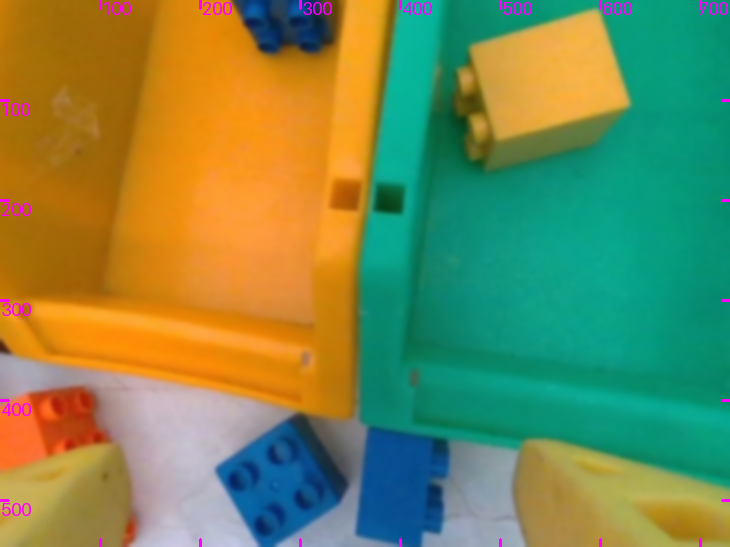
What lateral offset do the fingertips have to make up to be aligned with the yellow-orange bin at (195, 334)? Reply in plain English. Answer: I'd say 3.6 cm to the left.
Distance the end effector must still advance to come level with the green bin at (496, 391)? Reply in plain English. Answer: 4.3 cm.
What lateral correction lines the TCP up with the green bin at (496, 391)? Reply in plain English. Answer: Around 4.6 cm to the right.
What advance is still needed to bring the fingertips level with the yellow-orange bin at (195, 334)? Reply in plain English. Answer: I'd say 6.5 cm.
